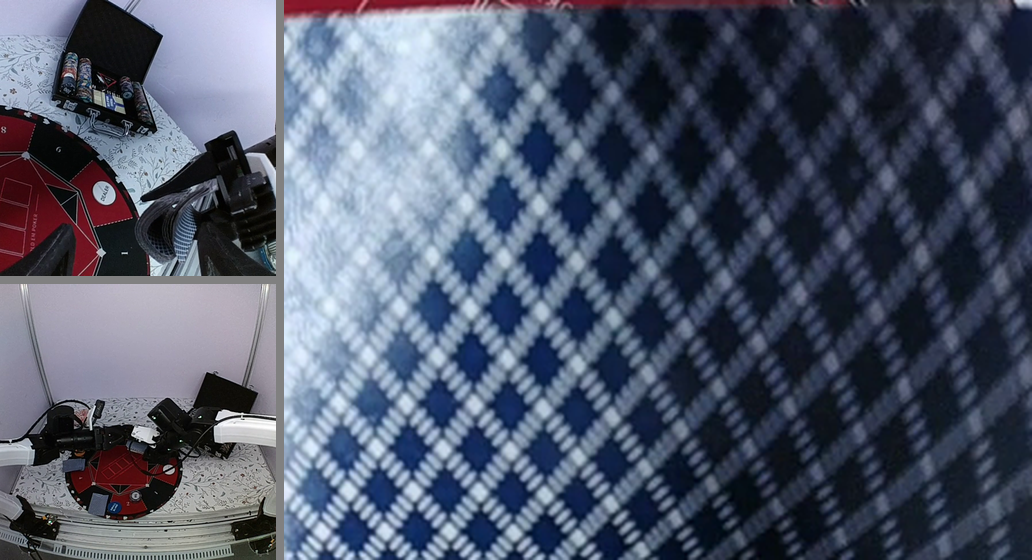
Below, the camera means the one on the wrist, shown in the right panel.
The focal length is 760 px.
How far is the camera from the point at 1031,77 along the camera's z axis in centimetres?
3.2

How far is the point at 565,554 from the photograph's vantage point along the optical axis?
0.046 metres

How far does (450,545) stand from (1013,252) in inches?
1.44

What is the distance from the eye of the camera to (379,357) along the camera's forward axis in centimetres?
4.2

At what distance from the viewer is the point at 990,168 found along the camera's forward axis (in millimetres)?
34

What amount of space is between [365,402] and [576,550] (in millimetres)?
16

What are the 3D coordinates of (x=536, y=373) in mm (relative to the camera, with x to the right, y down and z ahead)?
(-7, 5, 43)

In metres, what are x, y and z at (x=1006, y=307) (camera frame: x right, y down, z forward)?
(0.017, 0.002, 0.035)

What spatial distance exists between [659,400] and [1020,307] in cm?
2.0

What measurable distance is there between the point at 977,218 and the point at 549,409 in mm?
25

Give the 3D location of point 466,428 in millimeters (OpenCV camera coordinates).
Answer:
(-11, 9, 44)

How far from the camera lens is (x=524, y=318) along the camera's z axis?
1.65 inches

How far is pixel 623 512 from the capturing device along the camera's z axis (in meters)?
0.045

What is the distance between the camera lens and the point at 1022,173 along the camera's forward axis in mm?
33

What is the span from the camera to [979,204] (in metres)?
0.034

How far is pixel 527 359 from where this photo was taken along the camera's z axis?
4.3cm

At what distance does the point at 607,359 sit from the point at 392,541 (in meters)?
0.019
